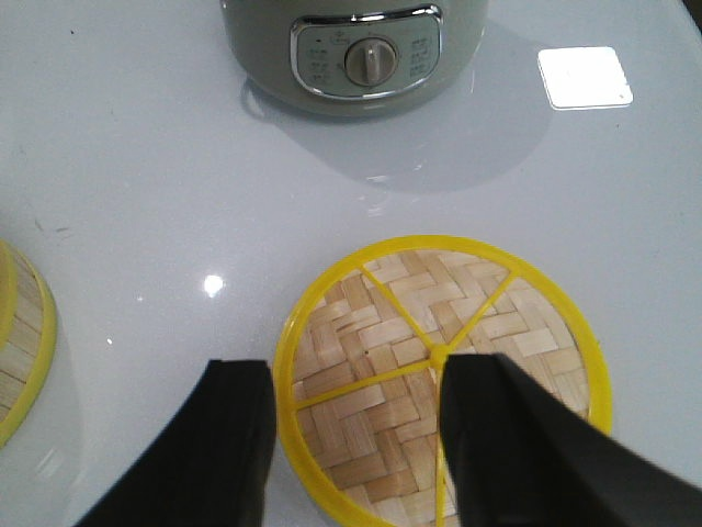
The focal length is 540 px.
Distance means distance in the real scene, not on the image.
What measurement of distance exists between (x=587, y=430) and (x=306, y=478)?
11.06 inches

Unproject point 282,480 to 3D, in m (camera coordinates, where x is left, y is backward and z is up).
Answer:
(0.042, -0.351, -0.148)

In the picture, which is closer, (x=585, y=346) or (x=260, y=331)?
(x=585, y=346)

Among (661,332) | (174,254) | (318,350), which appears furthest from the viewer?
(174,254)

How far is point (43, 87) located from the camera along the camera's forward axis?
1.800 ft

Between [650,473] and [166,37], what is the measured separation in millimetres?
618

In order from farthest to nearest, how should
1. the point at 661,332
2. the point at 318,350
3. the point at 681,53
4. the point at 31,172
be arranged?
the point at 681,53 > the point at 31,172 > the point at 661,332 > the point at 318,350

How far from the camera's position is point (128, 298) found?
42.2cm

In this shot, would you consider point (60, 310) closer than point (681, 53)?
Yes

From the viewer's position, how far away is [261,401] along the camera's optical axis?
0.097 m

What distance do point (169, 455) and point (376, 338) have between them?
0.285 meters

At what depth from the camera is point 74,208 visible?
1.539 ft

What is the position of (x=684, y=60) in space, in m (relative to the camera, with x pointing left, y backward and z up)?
(-0.335, -0.539, 0.188)

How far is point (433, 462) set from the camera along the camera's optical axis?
0.323 meters

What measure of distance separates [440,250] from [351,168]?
0.402 feet

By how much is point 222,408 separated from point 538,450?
0.172 ft

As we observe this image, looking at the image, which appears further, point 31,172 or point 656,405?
point 31,172

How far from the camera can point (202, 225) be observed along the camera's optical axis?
456mm

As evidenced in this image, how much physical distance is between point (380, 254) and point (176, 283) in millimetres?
163

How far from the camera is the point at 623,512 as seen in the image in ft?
0.210

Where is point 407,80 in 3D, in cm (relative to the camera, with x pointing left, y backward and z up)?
(-5.0, -44.8, 14.1)

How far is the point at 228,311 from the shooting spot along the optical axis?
16.31 inches

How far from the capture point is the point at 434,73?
0.458m
